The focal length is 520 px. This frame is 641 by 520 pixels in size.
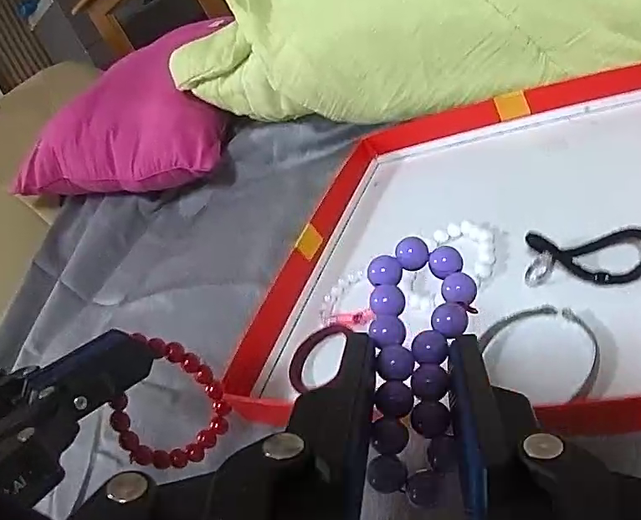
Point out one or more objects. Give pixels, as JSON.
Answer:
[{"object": "purple bead bracelet", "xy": [414, 353]}, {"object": "red bead bracelet", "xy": [176, 403]}, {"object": "black hair tie", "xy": [594, 257]}, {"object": "silver bangle", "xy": [552, 349]}]

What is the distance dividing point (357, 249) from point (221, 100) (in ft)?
1.165

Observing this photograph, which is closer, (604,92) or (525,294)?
(525,294)

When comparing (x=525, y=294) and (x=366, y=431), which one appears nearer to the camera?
(x=366, y=431)

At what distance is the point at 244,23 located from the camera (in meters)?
0.565

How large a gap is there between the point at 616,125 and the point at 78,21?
4.531 meters

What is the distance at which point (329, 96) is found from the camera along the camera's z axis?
0.509 m

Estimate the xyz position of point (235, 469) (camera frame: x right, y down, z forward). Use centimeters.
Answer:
(-1.4, 3.4, 7.7)

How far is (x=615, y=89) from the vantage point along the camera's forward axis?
1.031 ft

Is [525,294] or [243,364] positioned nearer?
[525,294]

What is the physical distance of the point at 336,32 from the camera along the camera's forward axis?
0.471 m

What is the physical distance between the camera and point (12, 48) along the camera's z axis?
3.859m

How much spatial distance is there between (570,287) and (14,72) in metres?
5.042

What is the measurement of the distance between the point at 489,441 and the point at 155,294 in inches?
19.56

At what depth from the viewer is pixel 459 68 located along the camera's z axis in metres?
0.428

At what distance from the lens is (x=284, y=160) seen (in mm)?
655

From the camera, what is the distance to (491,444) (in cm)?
7.9

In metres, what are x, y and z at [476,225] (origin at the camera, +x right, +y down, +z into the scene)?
(0.099, -0.021, 0.315)
